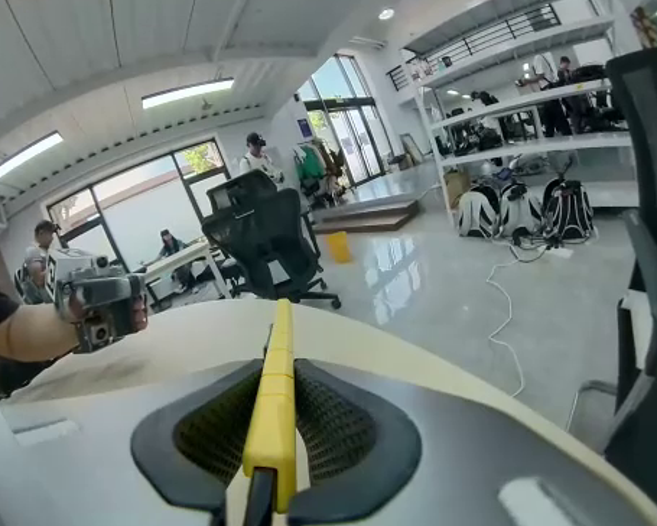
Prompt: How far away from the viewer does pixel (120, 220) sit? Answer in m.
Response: 2.753

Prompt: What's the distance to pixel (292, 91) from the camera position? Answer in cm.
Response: 328.5

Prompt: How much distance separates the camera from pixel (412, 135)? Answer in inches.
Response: 259.9

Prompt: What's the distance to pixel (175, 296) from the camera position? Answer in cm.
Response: 310.1

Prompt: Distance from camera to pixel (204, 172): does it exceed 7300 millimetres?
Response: nope

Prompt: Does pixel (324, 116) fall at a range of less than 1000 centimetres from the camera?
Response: yep

